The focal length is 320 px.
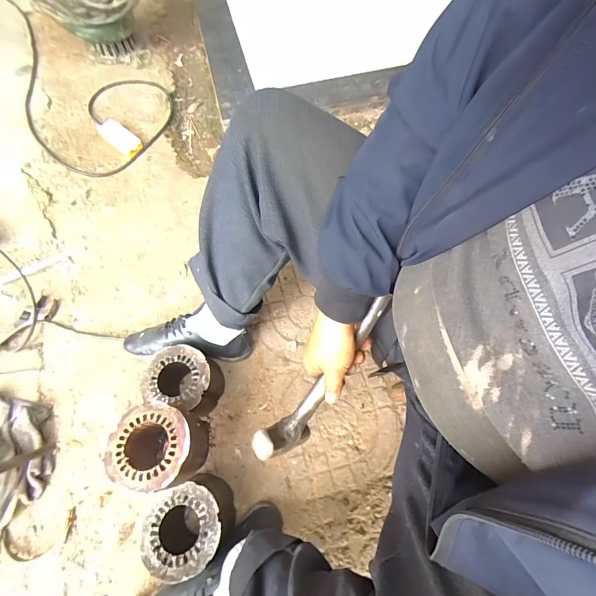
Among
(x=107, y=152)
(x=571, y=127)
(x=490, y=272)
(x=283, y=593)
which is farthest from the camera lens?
(x=107, y=152)

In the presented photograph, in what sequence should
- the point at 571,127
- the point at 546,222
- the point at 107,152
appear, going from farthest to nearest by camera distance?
the point at 107,152 → the point at 546,222 → the point at 571,127

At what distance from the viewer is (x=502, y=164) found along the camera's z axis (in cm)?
19.3

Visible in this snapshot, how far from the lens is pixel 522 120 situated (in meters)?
0.175

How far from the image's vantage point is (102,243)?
2.873 ft

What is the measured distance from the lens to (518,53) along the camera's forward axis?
0.545 ft

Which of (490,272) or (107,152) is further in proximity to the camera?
(107,152)

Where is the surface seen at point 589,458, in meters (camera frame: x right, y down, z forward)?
(0.155, 0.086, 0.171)

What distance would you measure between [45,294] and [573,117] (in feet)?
3.372

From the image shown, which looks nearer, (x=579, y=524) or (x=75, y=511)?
(x=579, y=524)

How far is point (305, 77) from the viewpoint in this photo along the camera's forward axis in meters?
2.414

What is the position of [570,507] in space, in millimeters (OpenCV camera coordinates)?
(120, 92, 141)

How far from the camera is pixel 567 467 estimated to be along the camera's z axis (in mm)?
174

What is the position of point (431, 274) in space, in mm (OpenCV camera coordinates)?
(120, -21, 288)

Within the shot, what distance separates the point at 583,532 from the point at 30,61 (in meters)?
1.696

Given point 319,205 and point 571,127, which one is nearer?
point 571,127

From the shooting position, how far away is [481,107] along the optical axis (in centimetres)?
19.3

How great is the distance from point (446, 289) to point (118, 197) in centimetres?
96.3

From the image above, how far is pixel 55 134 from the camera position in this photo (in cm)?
96.6

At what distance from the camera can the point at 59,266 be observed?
2.785 feet

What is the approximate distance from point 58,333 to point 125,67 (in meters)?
0.971

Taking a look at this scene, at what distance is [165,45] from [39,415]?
4.394ft

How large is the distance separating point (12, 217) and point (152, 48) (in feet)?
2.765
